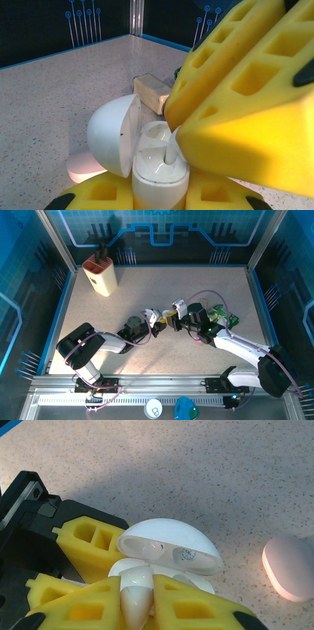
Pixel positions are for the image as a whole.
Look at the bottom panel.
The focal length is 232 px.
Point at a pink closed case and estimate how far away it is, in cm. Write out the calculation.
Location: (292, 567)
Opposite edges: (291, 535), (291, 600)
Size in the image = 600 - 535 = 65 px
True size ≈ 5.9 cm
Distance = focal length * true size / size in the image = 232 * 5.9 / 65 = 21.1 cm
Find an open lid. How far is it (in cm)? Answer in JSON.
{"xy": [171, 544], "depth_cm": 9.5}
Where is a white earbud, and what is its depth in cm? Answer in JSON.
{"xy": [137, 595], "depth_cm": 8.7}
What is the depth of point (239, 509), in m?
0.28
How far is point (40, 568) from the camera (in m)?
0.14
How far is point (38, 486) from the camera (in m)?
0.14
